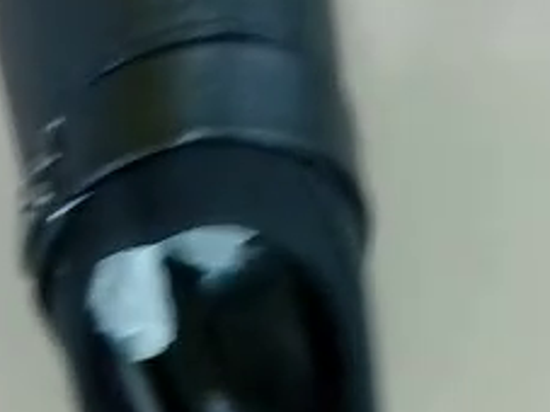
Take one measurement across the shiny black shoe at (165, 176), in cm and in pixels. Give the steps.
True size: about 6.7 cm
Edge pixels: (26, 195), (353, 151)
Size in the image = sqrt((353 - 26)^2 + (195 - 151)^2) = 330 px
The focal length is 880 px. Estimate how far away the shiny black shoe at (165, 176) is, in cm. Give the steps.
Distance from the camera = focal length * true size / size in the image = 880 * 6.7 / 330 = 17.9 cm
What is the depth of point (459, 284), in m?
0.27
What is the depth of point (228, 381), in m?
0.17
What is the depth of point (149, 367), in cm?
17.3
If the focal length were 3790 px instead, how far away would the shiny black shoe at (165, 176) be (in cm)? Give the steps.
Distance from the camera = focal length * true size / size in the image = 3790 * 6.7 / 330 = 76.9 cm
